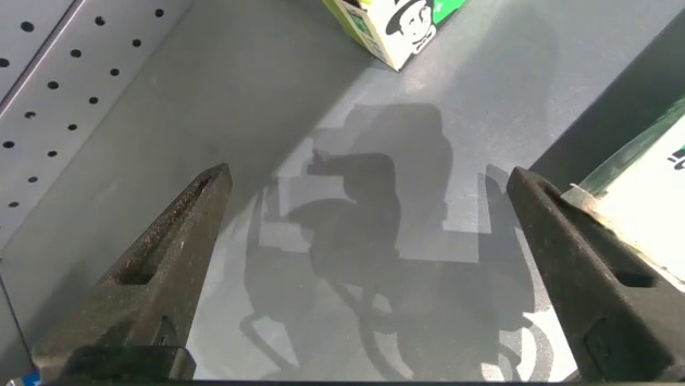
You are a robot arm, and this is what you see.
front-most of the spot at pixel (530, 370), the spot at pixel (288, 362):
spot at pixel (530, 370)
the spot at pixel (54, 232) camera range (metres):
0.246
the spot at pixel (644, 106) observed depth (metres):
0.131
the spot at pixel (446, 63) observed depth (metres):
0.163
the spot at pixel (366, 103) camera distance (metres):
0.175
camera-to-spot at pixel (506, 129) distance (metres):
0.149
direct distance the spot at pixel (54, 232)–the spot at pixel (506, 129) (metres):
0.292
